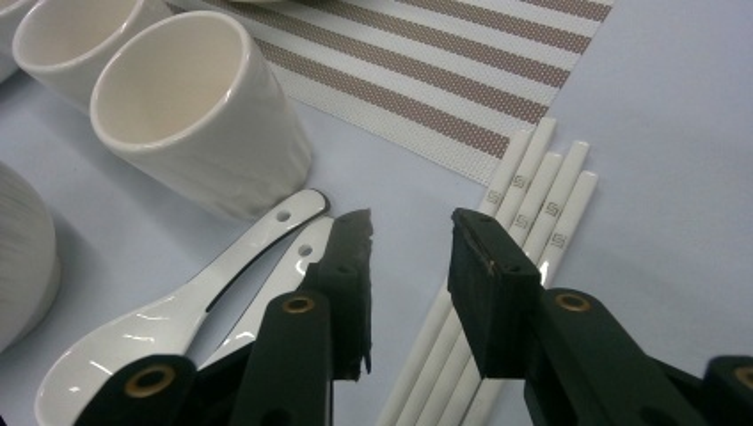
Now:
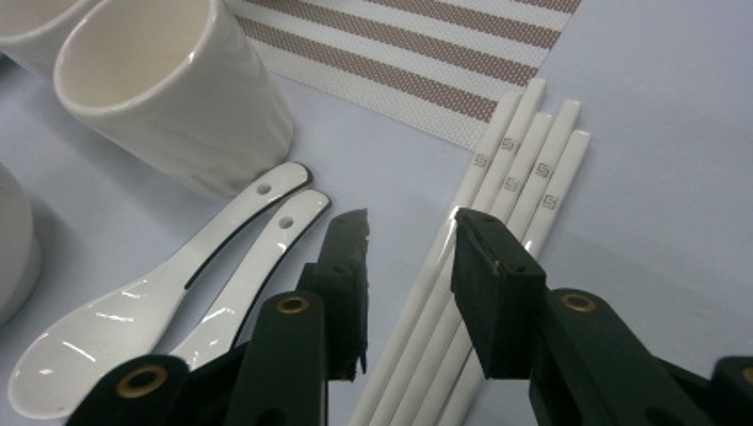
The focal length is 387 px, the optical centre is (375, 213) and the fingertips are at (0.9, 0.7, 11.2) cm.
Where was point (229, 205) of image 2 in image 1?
[250, 230]
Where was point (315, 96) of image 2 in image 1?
[331, 123]
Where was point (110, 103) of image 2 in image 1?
[146, 141]
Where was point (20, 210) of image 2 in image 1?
[42, 224]
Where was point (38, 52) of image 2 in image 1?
[72, 81]
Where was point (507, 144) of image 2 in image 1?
[518, 182]
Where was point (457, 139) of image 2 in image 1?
[470, 173]
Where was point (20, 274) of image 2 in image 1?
[45, 291]
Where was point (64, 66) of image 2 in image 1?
[100, 100]
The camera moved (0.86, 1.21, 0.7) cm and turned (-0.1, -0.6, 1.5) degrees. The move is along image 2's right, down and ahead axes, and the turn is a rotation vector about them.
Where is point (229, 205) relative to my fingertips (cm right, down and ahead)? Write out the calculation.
In image 1: (250, 230)
Lens distortion: small
With the camera's turn undone = (250, 230) rotated by (0.1, 0.6, -1.5) degrees = (255, 232)
Disparity in y = 232 - 205 = 27 px
Pixels from centre = 232 - 213 = 19 px
Depth = (focal length * move down - pixels from centre * move ahead) / disparity = (387 * 1.21 - 19 * 0.7) / 27 = (468.27 - 13.3) / 27 = 454.97 / 27 = 16.9 cm
Right of the camera = (x - centre x) * depth / focal length = (229 - 375) * 16.9 / 387 = -6.4 cm
Down from the camera = (y - centre y) * depth / focal length = (205 - 213) * 16.9 / 387 = -0.3 cm
From the fingertips = (right, down, depth) - fingertips = (-6.4, -0.3, 16.9) - (0.9, 0.7, 11.2) = (-7.3, -1.0, 5.7) cm
Would the fingertips close on that exact spot? no
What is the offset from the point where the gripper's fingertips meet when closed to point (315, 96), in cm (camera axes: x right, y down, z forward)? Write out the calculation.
In image 1: (331, 123)
Lens distortion: small
With the camera's turn undone = (331, 123) rotated by (0.1, 0.6, -1.5) degrees = (333, 124)
Disparity in y = 124 - 96 = 28 px
Pixels from centre = 124 - 213 = -89 px
Depth = (focal length * move down - pixels from centre * move ahead) / disparity = (387 * 1.21 - (-89) * 0.7) / 28 = (468.27 - (-62.3)) / 28 = 530.57 / 28 = 18.9 cm
Right of the camera = (x - centre x) * depth / focal length = (315 - 375) * 18.9 / 387 = -2.9 cm
Down from the camera = (y - centre y) * depth / focal length = (96 - 213) * 18.9 / 387 = -5.7 cm
From the fingertips = (right, down, depth) - fingertips = (-2.9, -5.7, 18.9) - (0.9, 0.7, 11.2) = (-3.8, -6.4, 7.7) cm
Would the fingertips close on that exact spot? no
